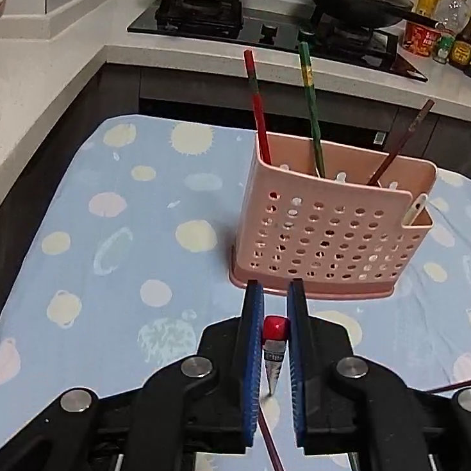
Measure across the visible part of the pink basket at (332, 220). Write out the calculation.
Actual size ~ 15.7 cm
Edge pixels: (322, 297), (348, 146)
Apparent size = sqrt((348 - 322)**2 + (297 - 146)**2) = 153 px
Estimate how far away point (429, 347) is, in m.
0.365
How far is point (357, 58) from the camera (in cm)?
95.8
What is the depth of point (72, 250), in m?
0.361
